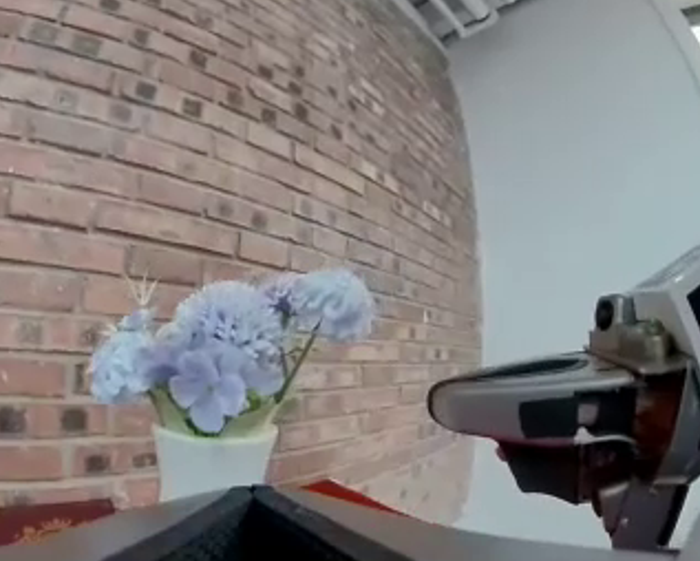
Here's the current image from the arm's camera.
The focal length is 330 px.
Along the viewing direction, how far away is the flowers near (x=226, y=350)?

Its depth is about 0.15 metres.

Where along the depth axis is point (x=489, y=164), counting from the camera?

That's 1.54 metres.

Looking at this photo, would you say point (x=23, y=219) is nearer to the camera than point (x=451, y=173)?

Yes.

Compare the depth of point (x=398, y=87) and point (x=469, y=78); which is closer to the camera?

Point (x=398, y=87), I think.

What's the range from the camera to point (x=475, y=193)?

The camera is 1.55 metres from point (x=475, y=193).

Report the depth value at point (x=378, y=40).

It's roughly 1.11 metres from the lens.

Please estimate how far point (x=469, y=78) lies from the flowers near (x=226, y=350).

It's about 1.94 metres.

